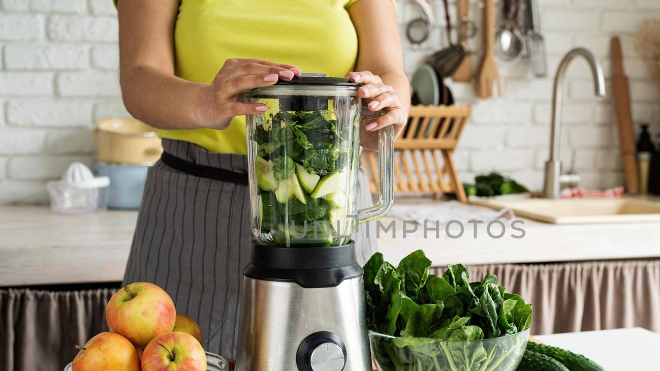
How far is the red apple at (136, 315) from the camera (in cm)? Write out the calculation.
Endpoints: (105, 315), (176, 315)
Actual size ≈ 7.2 cm
Apparent size = 176 − 105 = 71 px
Focal length ≈ 790 px
Depth = focal length × actual size ÷ apparent size = 790 × 7.2 ÷ 71 = 80.1 cm
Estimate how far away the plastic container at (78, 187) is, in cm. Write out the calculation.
Endpoints: (46, 185), (109, 185)
Actual size ≈ 17.5 cm
Apparent size = 109 − 46 = 63 px
Depth = focal length × actual size ÷ apparent size = 790 × 17.5 ÷ 63 = 219.4 cm
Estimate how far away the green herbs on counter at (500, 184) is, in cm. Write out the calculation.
Endpoints: (465, 193), (526, 187)
Actual size ≈ 19.9 cm
Apparent size = √((526 − 465)² + (193 − 187)²) = 61 px
Depth = focal length × actual size ÷ apparent size = 790 × 19.9 ÷ 61 = 257.7 cm
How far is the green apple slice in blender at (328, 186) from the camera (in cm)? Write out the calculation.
Endpoints: (311, 192), (345, 179)
Actual size ≈ 3.8 cm
Apparent size = √((345 − 311)² + (192 − 179)²) = 36 px
Depth = focal length × actual size ÷ apparent size = 790 × 3.8 ÷ 36 = 83.4 cm
